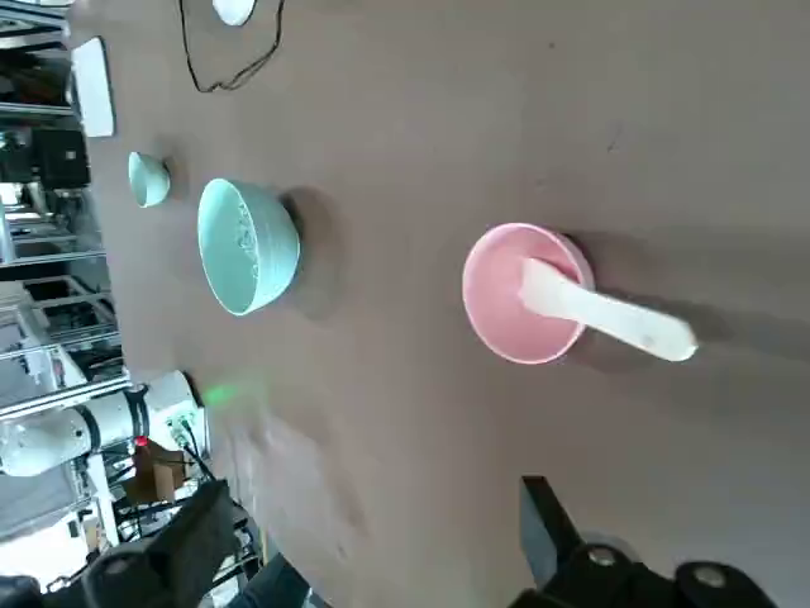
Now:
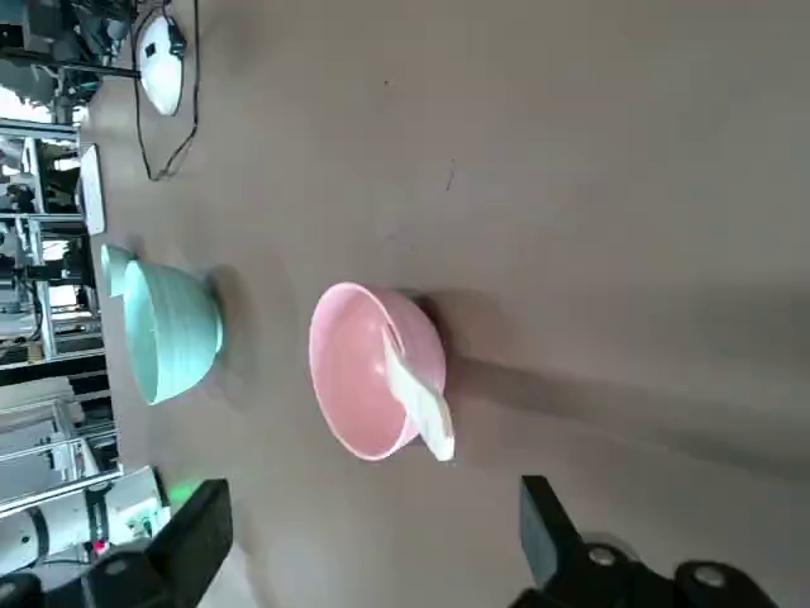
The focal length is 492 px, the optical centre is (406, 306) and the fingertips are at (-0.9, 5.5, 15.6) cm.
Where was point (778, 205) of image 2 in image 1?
out of view
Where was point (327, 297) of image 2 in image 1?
[495, 231]
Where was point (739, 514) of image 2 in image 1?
out of view
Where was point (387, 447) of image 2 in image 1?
[548, 354]
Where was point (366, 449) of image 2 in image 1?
[522, 355]
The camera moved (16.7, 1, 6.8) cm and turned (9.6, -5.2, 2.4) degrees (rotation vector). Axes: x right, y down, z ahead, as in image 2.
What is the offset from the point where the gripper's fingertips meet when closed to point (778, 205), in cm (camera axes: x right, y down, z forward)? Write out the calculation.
In image 1: out of view, so can't triangulate
Depth by eye ~ 18.6 cm
Right of the camera = (x - centre x) * depth / focal length = (778 - 406) * 18.6 / 492 = 14.1 cm
Down from the camera = (y - centre y) * depth / focal length = (205 - 306) * 18.6 / 492 = -3.8 cm
Offset = (right, down, depth) - fingertips = (14.1, -3.8, 18.6) - (-0.9, 5.5, 15.6) = (15.0, -9.3, 3.0) cm
Between the fingers? no
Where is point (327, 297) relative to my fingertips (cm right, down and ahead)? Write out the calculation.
In image 1: (495, 231)
Lens distortion: small
With the camera's turn undone = (495, 231) rotated by (-9.6, 5.2, -2.4) degrees = (539, 309)
Disparity in x = 539 - 327 = 212 px
Pixels from centre = 539 - 406 = 133 px
Depth = (focal length * move right - pixels from centre * move ahead) / disparity = (492 * 16.7 - 133 * 6.8) / 212 = (8216.4 - 904.4) / 212 = 7312 / 212 = 34.5 cm
Right of the camera = (x - centre x) * depth / focal length = (327 - 406) * 34.5 / 492 = -5.5 cm
Down from the camera = (y - centre y) * depth / focal length = (297 - 306) * 34.5 / 492 = -0.6 cm
Offset = (right, down, depth) - fingertips = (-5.5, -0.6, 34.5) - (-0.9, 5.5, 15.6) = (-4.6, -6.1, 18.9) cm
Between the fingers? no
